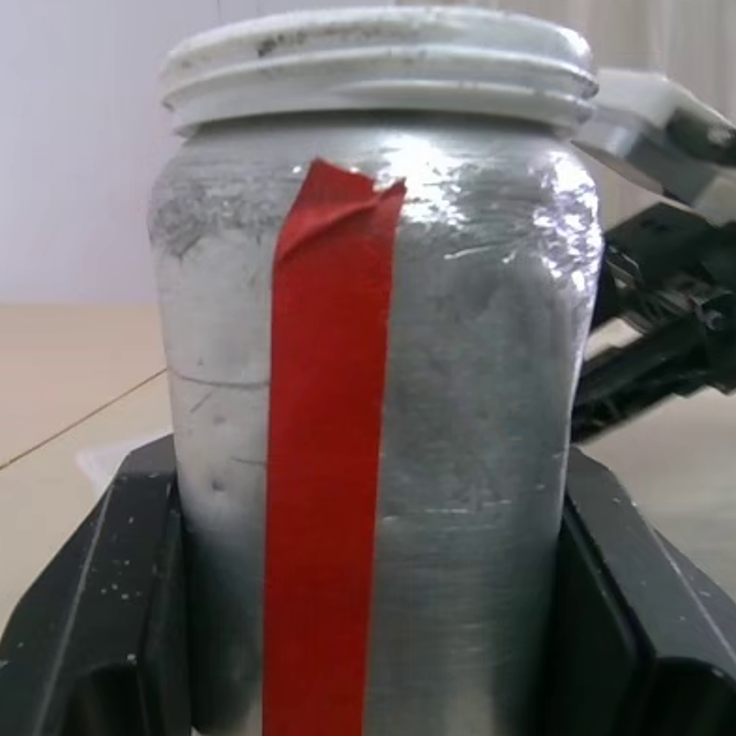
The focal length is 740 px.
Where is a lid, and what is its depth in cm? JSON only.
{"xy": [353, 58], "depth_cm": 5.7}
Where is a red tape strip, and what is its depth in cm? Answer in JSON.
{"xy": [332, 278], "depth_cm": 5.9}
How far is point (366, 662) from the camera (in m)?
0.065
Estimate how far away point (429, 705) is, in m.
0.067
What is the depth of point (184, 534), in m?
0.074
